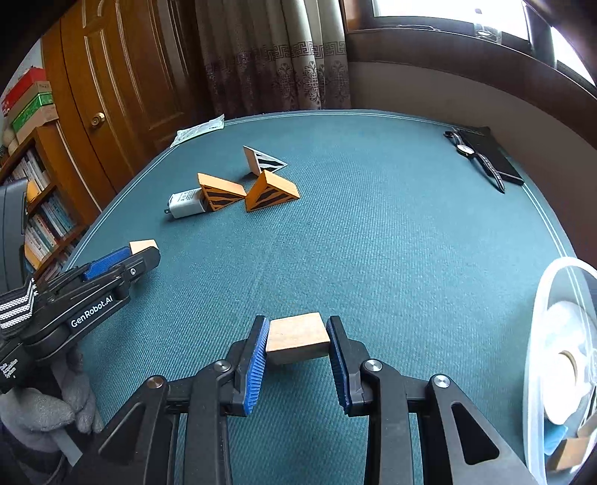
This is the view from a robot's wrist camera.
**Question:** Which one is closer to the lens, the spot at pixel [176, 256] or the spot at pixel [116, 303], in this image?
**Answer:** The spot at pixel [116, 303]

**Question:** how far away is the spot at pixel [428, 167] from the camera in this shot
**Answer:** About 249 mm

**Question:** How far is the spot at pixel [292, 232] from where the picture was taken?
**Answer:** About 206 mm

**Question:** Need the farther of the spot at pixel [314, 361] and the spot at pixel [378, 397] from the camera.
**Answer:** The spot at pixel [314, 361]

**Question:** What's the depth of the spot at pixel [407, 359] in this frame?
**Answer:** About 124 mm

